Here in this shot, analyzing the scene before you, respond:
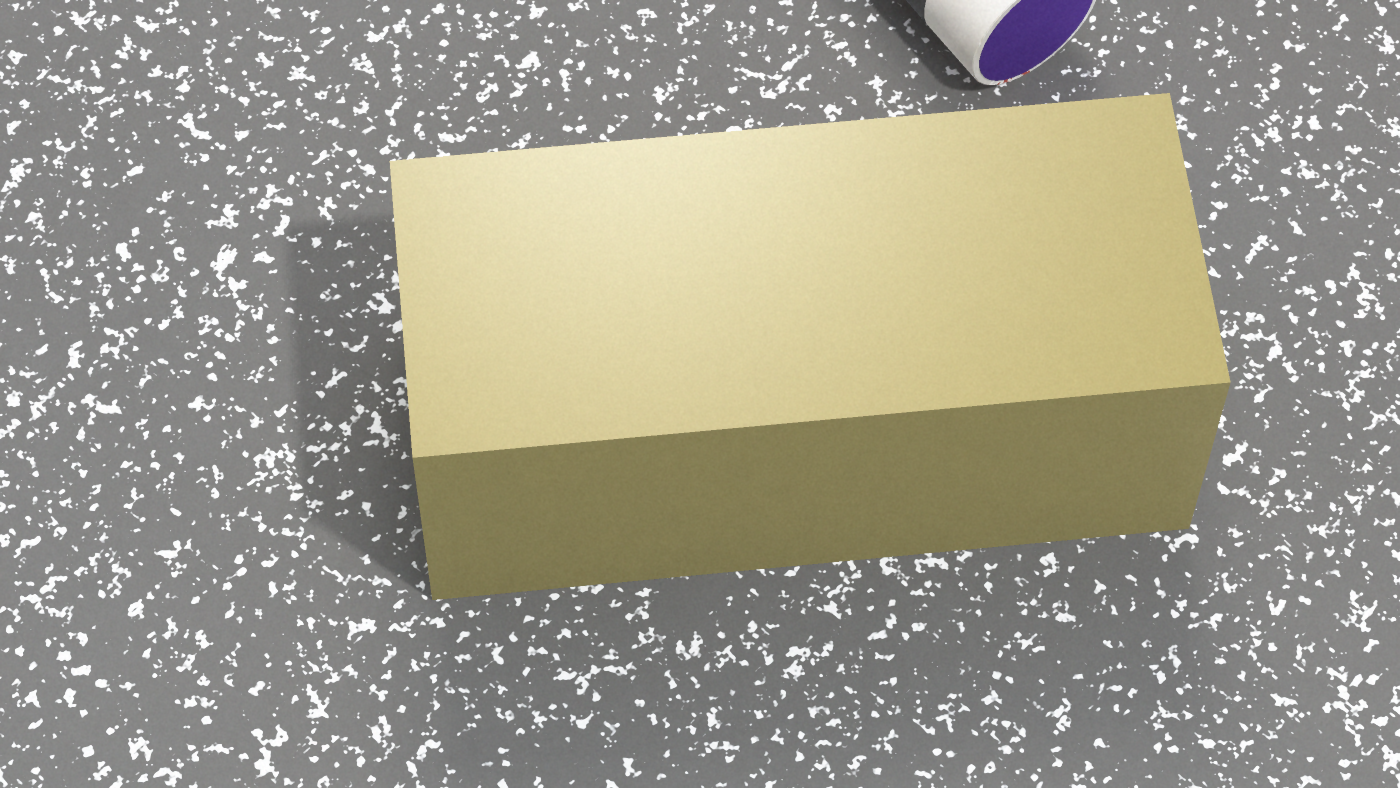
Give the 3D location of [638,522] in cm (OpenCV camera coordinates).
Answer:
(-0.9, 1.9, 51.2)

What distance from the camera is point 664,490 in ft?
1.66

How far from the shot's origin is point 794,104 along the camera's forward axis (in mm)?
572

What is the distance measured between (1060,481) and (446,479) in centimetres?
9.2

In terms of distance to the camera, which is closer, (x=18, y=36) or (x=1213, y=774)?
(x=1213, y=774)

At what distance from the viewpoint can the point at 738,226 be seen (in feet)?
1.66

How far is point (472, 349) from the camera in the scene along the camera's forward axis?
0.50m

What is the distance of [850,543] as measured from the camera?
0.53 m

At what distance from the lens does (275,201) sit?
1.845ft

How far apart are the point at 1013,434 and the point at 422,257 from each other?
8.9cm

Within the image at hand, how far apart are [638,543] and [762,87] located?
9.4 centimetres

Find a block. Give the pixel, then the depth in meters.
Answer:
(804, 344), 0.497 meters

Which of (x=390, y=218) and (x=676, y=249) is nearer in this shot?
(x=676, y=249)

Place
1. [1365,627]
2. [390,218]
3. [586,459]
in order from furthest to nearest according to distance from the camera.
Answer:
1. [390,218]
2. [1365,627]
3. [586,459]

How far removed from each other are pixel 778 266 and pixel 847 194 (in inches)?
0.63

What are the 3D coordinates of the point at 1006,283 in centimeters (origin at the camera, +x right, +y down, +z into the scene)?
(4.4, -1.6, 50.2)

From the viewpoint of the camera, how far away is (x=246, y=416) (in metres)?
0.54

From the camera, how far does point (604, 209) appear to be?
1.666 ft
